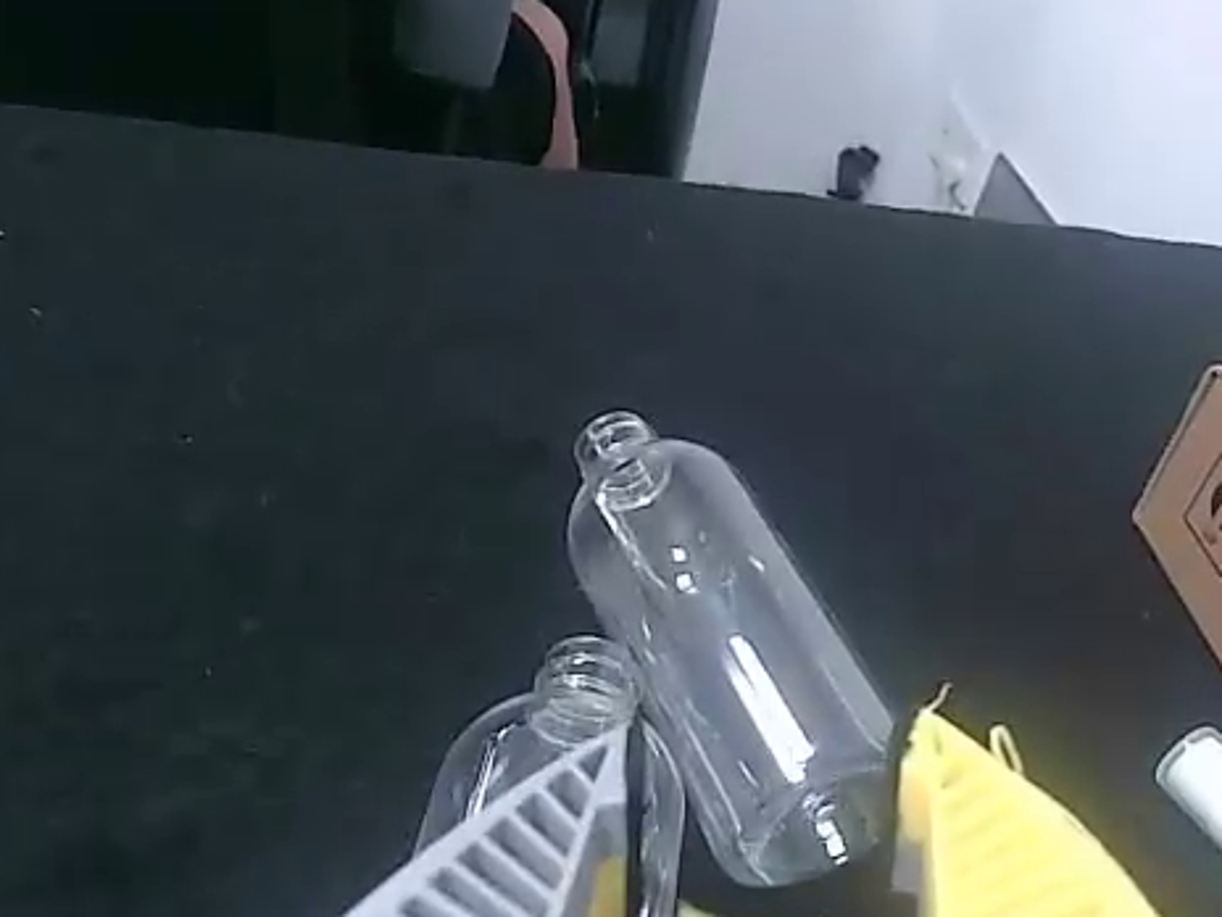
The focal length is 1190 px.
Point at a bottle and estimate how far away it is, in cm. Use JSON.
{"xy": [767, 710], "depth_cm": 21.4}
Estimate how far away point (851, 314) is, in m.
0.381
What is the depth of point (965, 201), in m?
1.472
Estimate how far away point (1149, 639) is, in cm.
30.5
